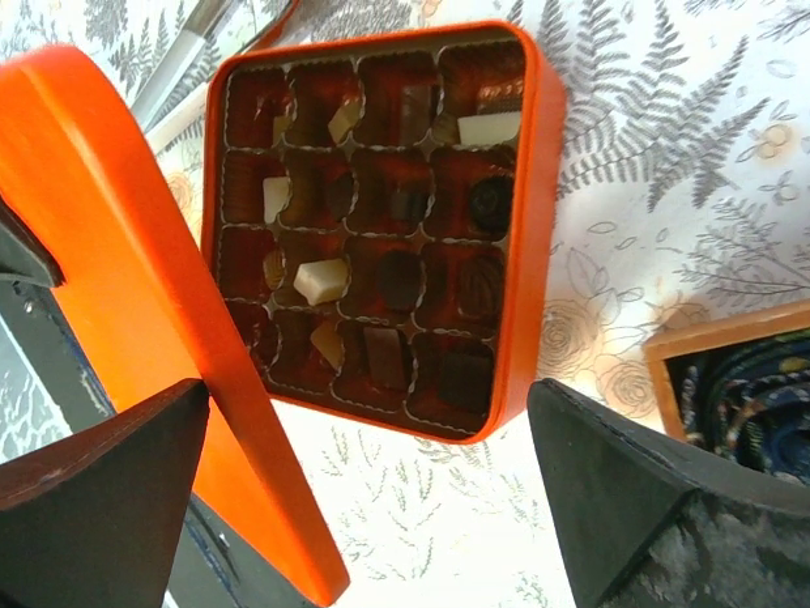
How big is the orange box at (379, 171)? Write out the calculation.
Actual span ≈ 18.4 cm
Opposite edges: (354, 418), (393, 35)
Span in pixels = √((393 - 354)² + (418 - 35)²) = 385 px
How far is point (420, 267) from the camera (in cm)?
27.3
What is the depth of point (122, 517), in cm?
9.8
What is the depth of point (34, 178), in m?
0.180
